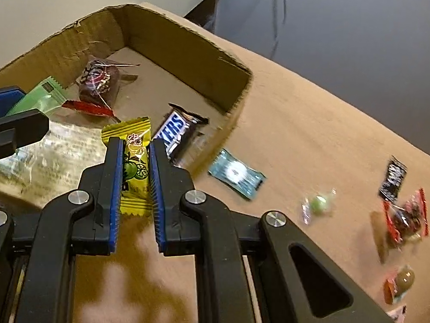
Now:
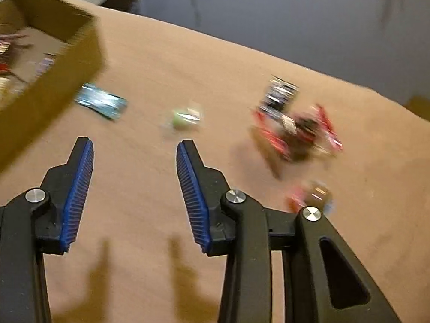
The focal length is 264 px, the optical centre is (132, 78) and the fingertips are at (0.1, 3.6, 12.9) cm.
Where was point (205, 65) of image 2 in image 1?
[336, 135]
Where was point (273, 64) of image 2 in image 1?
[386, 136]
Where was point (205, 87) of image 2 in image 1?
[334, 162]
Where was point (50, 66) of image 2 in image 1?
[199, 134]
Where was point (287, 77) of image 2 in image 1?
[396, 153]
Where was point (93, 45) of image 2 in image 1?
[242, 108]
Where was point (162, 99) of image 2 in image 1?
[295, 174]
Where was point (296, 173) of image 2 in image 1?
[393, 257]
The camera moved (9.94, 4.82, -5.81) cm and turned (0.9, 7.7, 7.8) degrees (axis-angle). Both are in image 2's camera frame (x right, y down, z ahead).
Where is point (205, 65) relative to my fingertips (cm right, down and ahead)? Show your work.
In image 1: (336, 135)
Lens distortion: too large to triangulate
Estimated depth ~ 28.1 cm
Right of the camera ~ 8.0 cm
Down from the camera ~ -1.4 cm
Offset = (right, down, depth) - fingertips = (8.0, -1.4, 28.1) - (0.1, 3.6, 12.9) = (7.9, -5.0, 15.2) cm
Would the fingertips close on that exact spot? no
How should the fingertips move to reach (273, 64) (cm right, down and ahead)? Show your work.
In image 1: (386, 136)
Lens distortion: too large to triangulate
Estimated depth ~ 27.0 cm
Right of the camera ~ 16.1 cm
Down from the camera ~ -1.6 cm
Offset = (right, down, depth) - fingertips = (16.1, -1.6, 27.0) - (0.1, 3.6, 12.9) = (16.0, -5.2, 14.1) cm
Would the fingertips close on that exact spot? no
